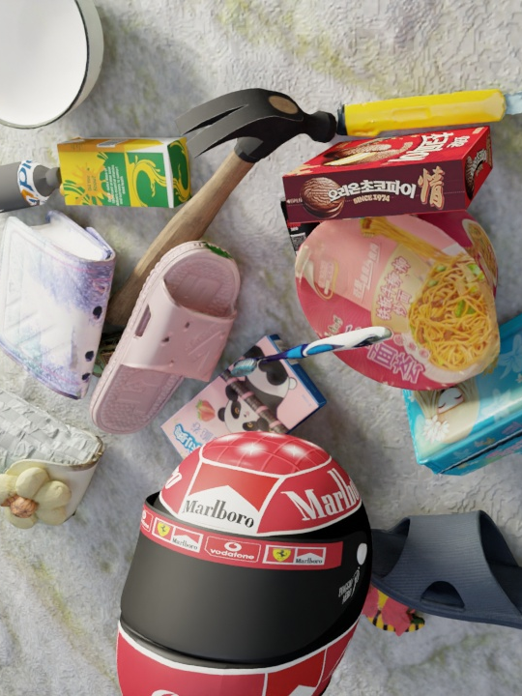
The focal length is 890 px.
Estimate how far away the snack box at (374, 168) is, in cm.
70.3
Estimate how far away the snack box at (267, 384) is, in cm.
88.1
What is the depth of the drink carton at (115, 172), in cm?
84.1
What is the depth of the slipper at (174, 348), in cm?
85.8
